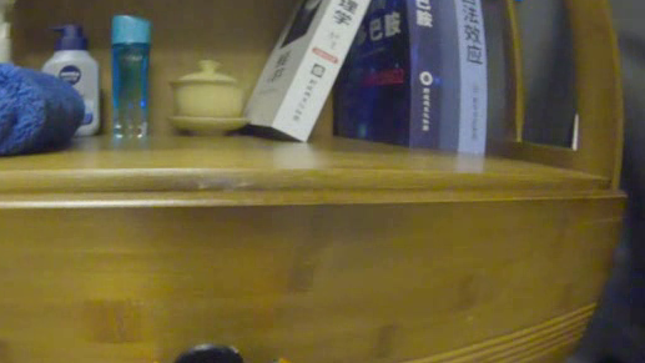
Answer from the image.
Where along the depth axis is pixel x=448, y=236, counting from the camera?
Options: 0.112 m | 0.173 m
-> 0.173 m
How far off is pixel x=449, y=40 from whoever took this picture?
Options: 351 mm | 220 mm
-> 351 mm
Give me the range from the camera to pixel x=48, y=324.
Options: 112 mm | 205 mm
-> 112 mm
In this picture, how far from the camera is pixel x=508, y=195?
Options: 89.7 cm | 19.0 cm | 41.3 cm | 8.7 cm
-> 19.0 cm
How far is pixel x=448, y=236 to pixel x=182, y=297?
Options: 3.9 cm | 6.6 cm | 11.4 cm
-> 11.4 cm
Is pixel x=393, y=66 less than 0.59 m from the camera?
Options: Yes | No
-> Yes
